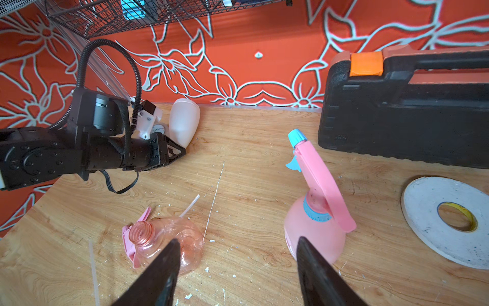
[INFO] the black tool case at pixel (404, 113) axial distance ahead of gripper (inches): 6.8
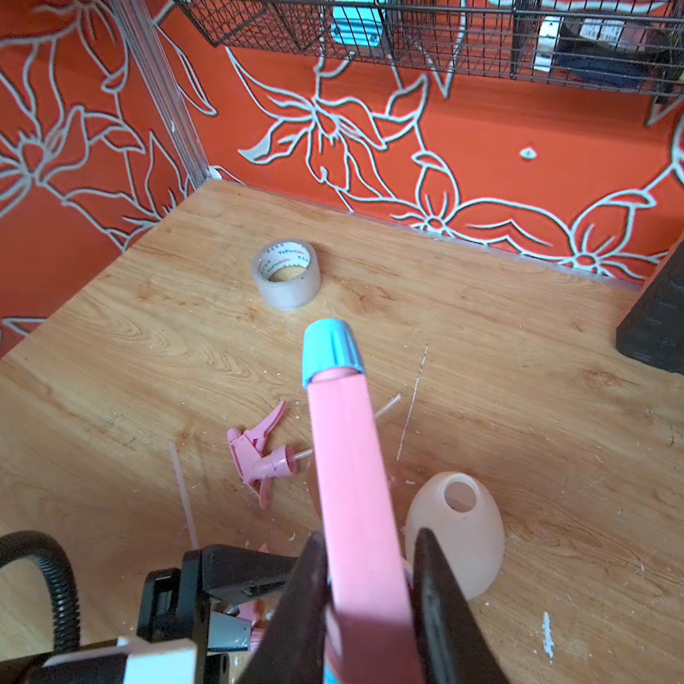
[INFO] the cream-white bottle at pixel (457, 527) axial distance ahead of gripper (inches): 4.2
